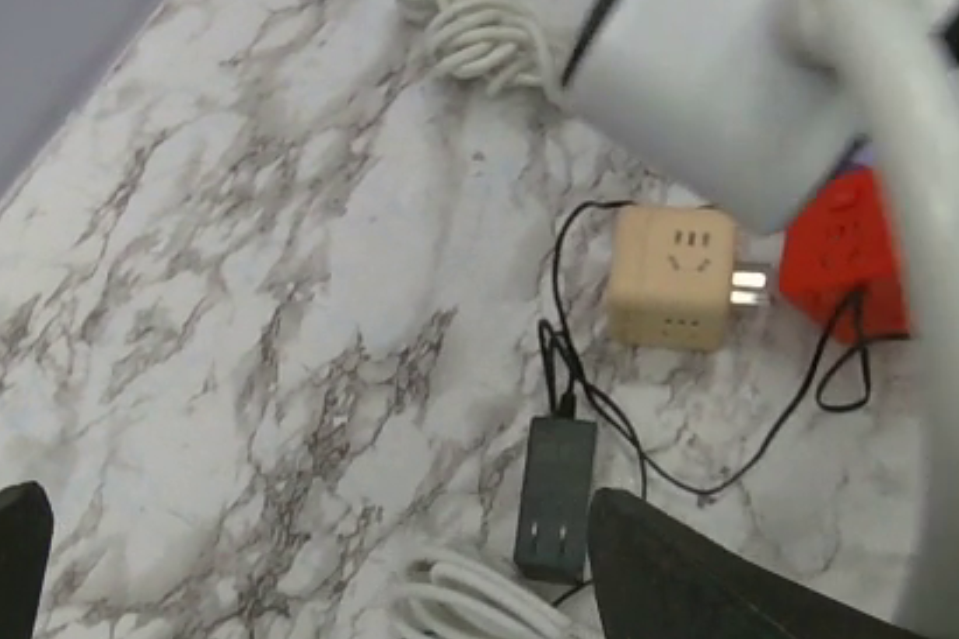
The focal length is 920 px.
the tan cube plug located at 673,255 - width (m): 0.056
the red cube socket located at 841,246 z-depth (m): 0.418
the black adapter plug located at 561,444 camera depth (m): 0.438
